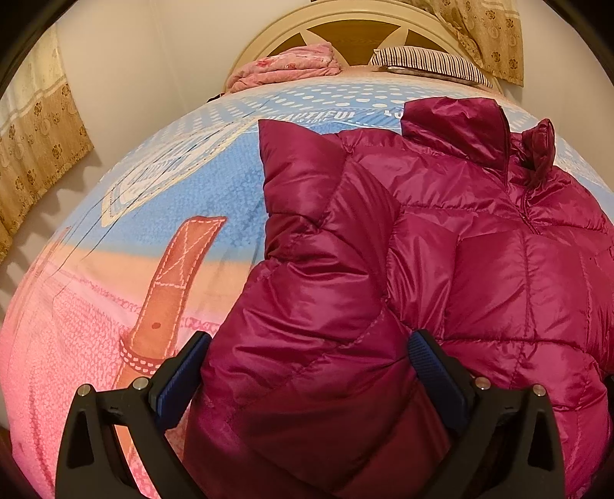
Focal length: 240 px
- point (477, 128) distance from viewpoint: 13.6 cm
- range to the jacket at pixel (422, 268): 10.0 cm
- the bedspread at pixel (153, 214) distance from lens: 22.3 cm
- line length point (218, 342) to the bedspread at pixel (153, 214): 22.0 cm
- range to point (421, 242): 10.6 cm
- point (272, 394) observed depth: 7.1 cm
